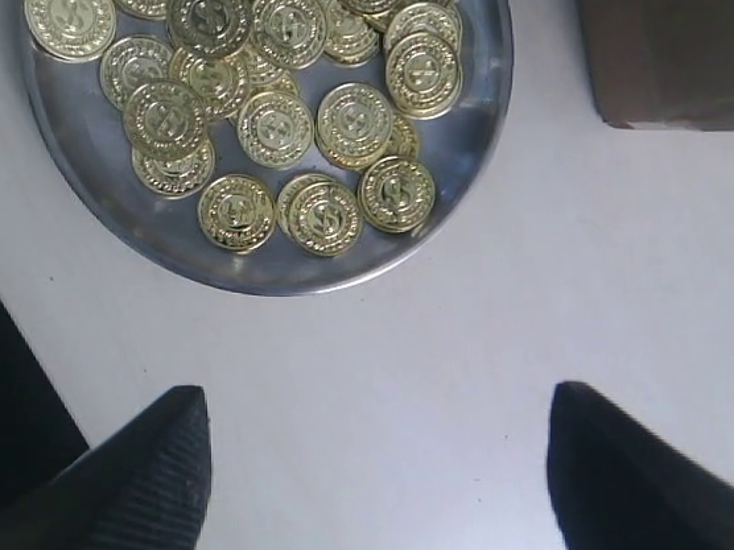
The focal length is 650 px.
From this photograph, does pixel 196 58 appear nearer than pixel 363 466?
Yes

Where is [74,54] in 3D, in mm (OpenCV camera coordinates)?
(-117, -88, 261)

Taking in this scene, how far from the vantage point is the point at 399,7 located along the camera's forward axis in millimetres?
282

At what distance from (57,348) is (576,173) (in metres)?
0.25

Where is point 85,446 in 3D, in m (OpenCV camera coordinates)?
(-0.127, 0.077, 0.301)

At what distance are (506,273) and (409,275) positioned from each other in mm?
49

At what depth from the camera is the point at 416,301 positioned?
1.038 feet

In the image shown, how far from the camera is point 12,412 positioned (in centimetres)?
29.2

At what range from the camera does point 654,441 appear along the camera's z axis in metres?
0.10

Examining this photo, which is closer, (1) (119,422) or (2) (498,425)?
(1) (119,422)

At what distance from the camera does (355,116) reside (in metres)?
0.29

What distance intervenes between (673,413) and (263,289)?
233mm

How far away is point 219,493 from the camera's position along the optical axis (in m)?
0.32

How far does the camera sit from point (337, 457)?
1.064 feet

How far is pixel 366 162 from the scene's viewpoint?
29.4 centimetres

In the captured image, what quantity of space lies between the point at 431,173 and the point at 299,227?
6.6 centimetres

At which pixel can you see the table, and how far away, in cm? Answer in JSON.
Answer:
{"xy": [482, 358], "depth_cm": 32.9}

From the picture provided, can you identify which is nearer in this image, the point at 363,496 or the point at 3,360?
the point at 3,360
